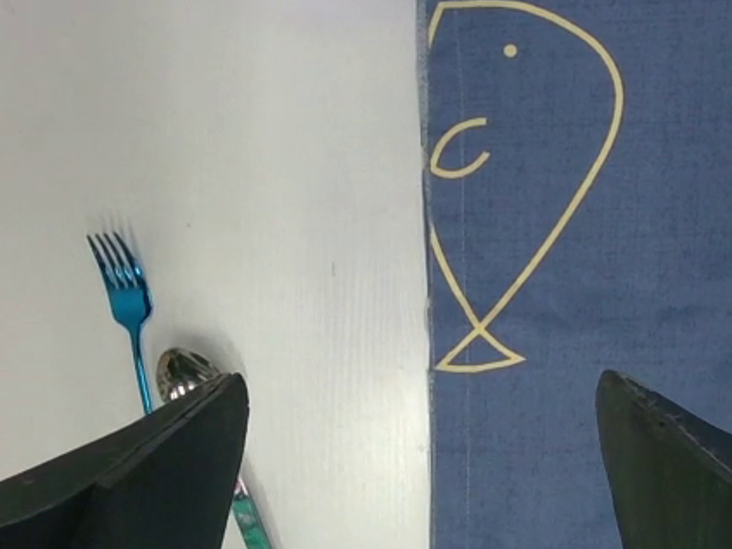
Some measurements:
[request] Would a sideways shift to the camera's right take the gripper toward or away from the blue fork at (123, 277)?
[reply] away from
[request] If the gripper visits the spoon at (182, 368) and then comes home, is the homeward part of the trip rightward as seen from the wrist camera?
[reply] yes
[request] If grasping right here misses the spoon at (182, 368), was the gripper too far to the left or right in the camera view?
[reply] right
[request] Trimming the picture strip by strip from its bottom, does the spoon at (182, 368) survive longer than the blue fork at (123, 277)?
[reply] no
